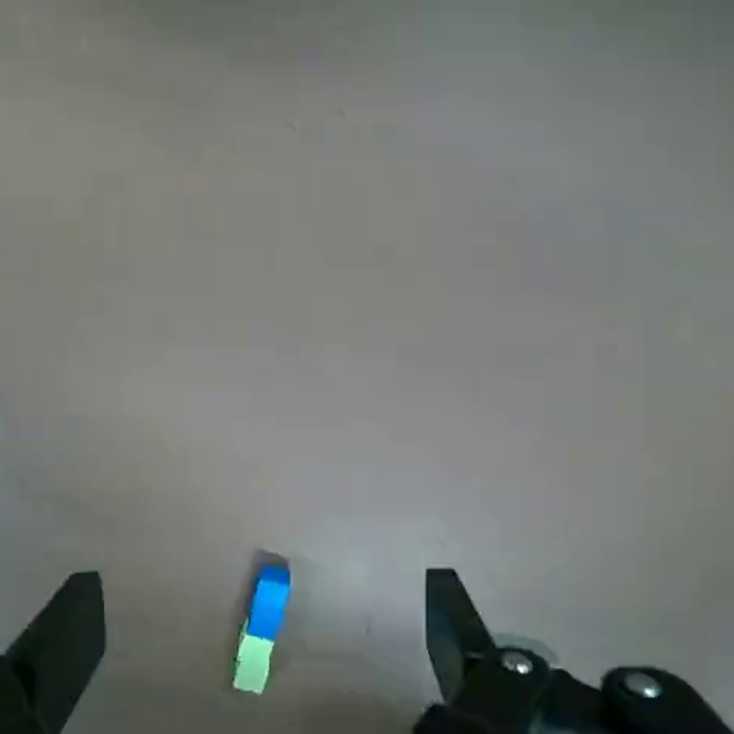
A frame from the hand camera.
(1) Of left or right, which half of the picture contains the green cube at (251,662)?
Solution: Left.
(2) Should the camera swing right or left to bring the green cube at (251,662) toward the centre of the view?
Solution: Left.
